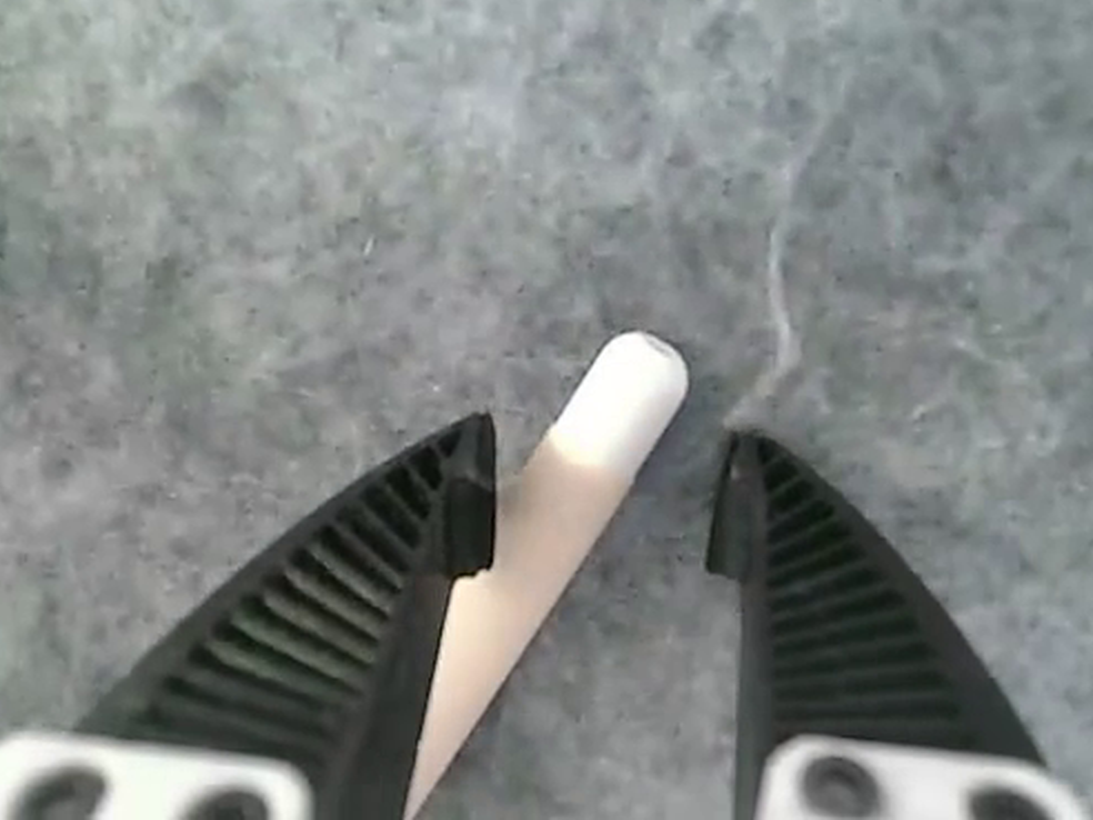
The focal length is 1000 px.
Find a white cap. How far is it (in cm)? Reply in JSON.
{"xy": [629, 396], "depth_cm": 13.2}
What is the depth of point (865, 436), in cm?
13.0
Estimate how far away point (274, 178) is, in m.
0.147
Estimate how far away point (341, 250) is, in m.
0.146
